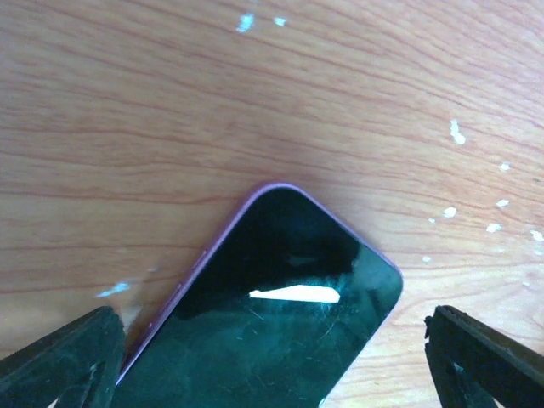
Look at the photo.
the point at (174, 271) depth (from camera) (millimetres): 100
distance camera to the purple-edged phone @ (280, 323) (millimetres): 111
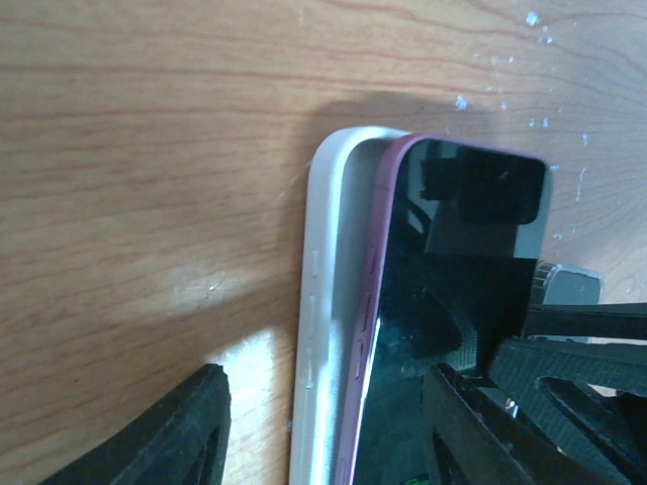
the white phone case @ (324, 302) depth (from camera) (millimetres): 101
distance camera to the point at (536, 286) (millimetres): 181
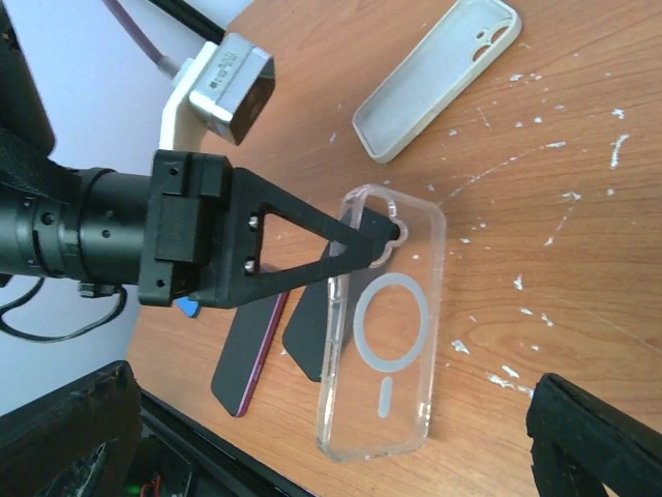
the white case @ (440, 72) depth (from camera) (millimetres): 337
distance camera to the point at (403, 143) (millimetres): 339
